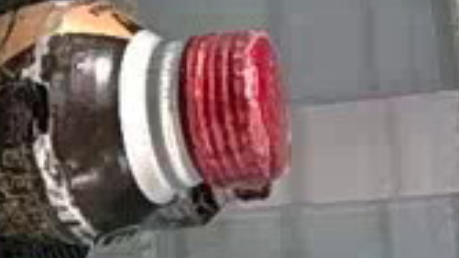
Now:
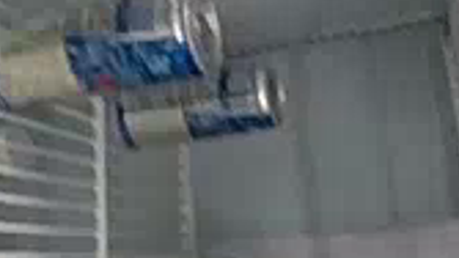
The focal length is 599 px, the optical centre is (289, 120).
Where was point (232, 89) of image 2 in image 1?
out of view
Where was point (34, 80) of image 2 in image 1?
out of view
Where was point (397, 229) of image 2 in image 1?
[377, 99]
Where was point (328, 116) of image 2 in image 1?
out of view
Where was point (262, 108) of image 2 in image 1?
out of view
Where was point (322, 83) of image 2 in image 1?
out of view
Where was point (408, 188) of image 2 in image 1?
[390, 54]
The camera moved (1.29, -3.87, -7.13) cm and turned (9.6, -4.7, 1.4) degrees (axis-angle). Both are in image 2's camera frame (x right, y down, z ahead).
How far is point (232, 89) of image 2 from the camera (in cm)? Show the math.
Same point in image 1: out of view, so can't triangulate
Depth by eye ≈ 44.8 cm
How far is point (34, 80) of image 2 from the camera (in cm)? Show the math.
Same point in image 1: out of view, so can't triangulate
Depth by eye ≈ 32.3 cm
